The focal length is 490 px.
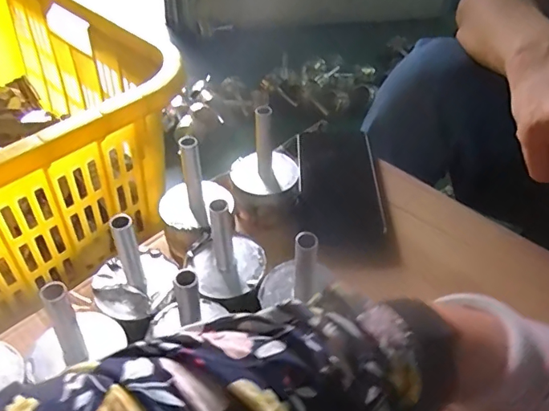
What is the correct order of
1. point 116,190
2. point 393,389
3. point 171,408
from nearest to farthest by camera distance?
point 171,408, point 393,389, point 116,190

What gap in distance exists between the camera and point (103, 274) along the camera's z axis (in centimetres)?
36.3

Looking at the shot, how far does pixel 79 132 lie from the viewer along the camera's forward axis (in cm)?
48.2

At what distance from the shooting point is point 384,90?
524 mm

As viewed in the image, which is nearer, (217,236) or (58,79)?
(217,236)

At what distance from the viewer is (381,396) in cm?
19.7

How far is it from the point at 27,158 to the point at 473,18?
1.475 ft

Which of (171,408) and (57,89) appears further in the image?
(57,89)

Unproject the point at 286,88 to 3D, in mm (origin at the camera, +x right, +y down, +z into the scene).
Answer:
(28, -286, 1195)

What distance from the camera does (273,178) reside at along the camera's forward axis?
43.6cm

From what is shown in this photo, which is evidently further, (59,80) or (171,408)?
(59,80)

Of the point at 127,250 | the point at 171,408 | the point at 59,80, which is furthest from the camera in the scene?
the point at 59,80

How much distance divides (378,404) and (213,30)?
1.360 metres

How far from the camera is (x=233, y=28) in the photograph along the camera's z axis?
1396mm

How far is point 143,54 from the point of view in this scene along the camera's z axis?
0.662 meters

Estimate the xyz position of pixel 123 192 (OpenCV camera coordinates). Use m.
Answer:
(-0.196, -0.017, 0.631)

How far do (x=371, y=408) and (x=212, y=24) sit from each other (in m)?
1.366

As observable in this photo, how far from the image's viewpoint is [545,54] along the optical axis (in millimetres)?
363

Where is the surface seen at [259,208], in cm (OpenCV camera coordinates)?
(-1.3, 0.3, 43.8)

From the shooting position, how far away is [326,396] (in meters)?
0.192

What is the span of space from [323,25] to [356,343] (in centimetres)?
131.1

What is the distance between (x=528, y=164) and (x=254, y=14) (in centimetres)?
117.7

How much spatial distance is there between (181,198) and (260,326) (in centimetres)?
23.6
